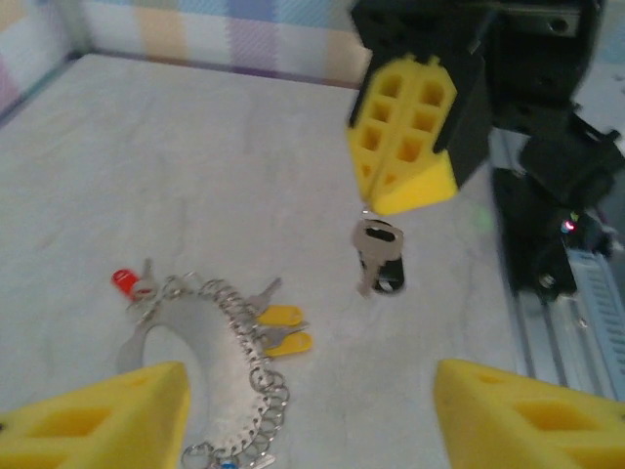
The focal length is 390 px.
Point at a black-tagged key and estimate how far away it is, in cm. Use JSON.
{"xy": [379, 256], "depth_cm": 18.5}
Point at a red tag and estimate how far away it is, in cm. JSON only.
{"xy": [124, 280], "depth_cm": 40.9}
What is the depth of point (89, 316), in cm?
38.4
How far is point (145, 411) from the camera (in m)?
0.071
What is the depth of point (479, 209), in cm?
50.0
